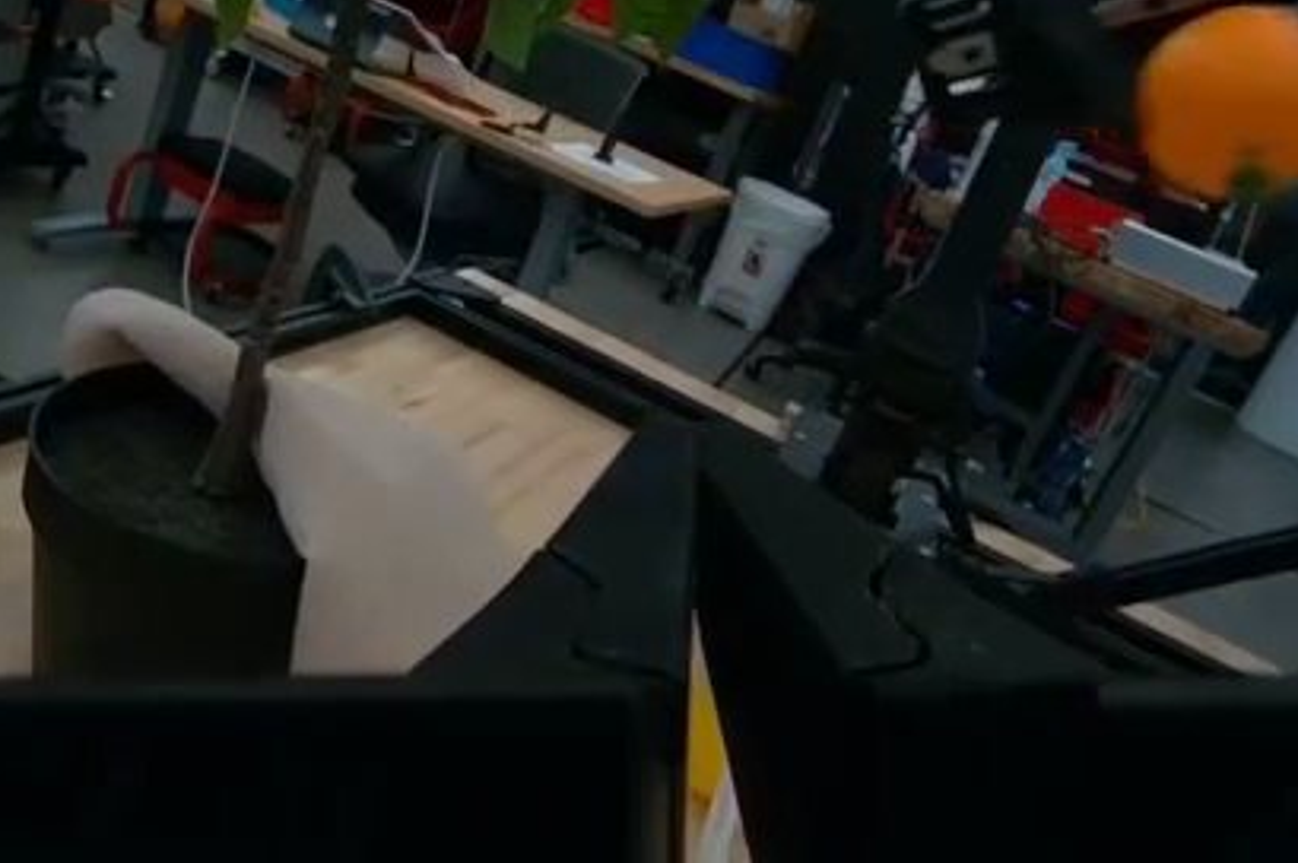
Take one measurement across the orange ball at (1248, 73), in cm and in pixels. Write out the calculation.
True span: about 5.8 cm
Edges: (1248, 4), (1248, 198)
Span in the image = 198 - 4 = 194 px
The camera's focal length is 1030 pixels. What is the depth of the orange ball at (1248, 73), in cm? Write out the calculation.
Depth = focal length * true span / span in the image = 1030 * 5.8 / 194 = 30.8 cm
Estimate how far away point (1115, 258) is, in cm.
252.6
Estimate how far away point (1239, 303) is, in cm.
242.4
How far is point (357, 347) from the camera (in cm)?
75.6
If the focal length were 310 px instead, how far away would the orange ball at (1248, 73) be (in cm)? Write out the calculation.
Depth = focal length * true span / span in the image = 310 * 5.8 / 194 = 9.3 cm
